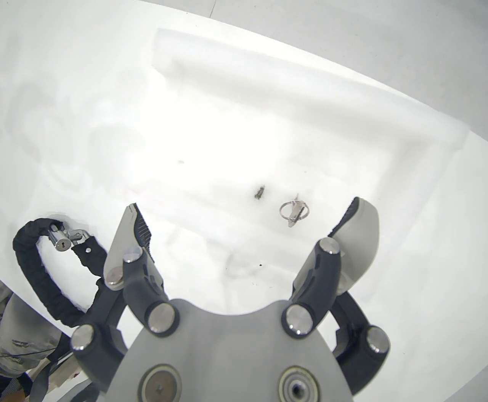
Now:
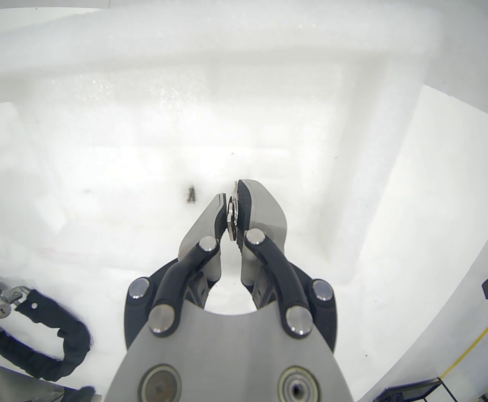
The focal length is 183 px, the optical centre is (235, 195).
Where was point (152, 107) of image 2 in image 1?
[254, 116]
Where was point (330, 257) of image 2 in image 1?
[364, 291]
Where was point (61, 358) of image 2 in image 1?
[85, 307]
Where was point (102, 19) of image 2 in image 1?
[238, 43]
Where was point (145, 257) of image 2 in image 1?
[199, 237]
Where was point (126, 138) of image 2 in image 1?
[226, 135]
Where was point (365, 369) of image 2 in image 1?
out of view
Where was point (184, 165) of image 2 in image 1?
[263, 167]
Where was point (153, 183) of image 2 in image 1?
[233, 175]
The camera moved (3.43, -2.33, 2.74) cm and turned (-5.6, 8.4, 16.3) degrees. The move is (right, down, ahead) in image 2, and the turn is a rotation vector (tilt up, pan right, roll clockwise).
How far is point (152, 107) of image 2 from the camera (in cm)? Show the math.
Match in image 1: (254, 116)
Lens distortion: small
Without the rotation = (254, 116) rotated by (5.6, -8.4, -16.3) degrees = (201, 95)
Disparity in x = 201 - 152 = 49 px
Pixels from centre = 201 - 235 = -34 px
Depth = (focal length * move right - pixels from centre * move ahead) / disparity = (183 * 3.43 - (-34) * 2.74) / 49 = (627.69 - (-93.16)) / 49 = 720.85 / 49 = 14.7 cm
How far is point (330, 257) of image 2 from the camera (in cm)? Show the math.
Match in image 1: (364, 291)
Lens distortion: too large to triangulate
Depth: about 20.8 cm
